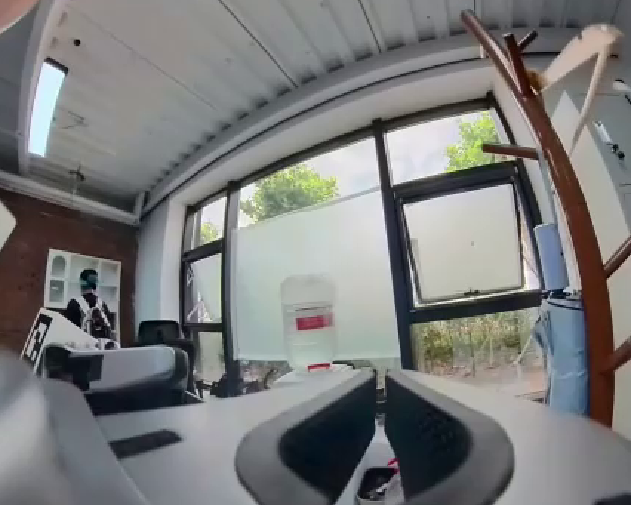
Input: Which has the larger distance to the camera, the spot at column 314, row 59 or the spot at column 464, row 305?
a. the spot at column 464, row 305
b. the spot at column 314, row 59
Output: b
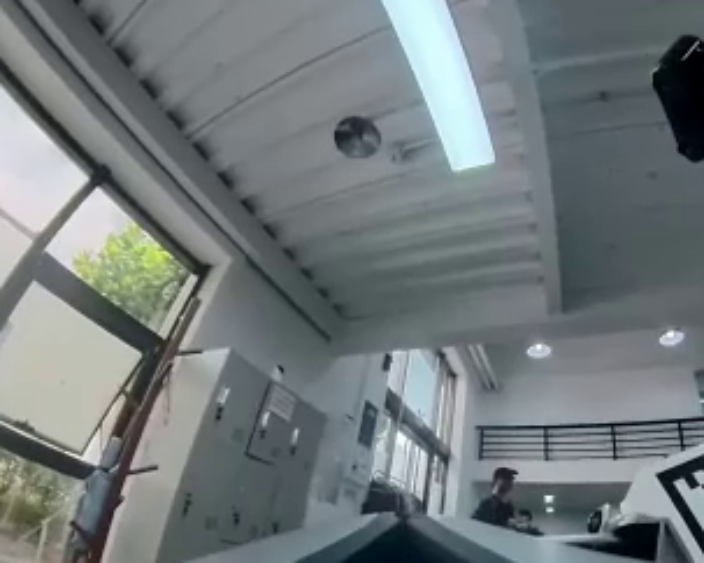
Input: Which has the larger distance to the camera, the spot at column 131, row 343 or the spot at column 451, row 440?
a. the spot at column 131, row 343
b. the spot at column 451, row 440
Output: b
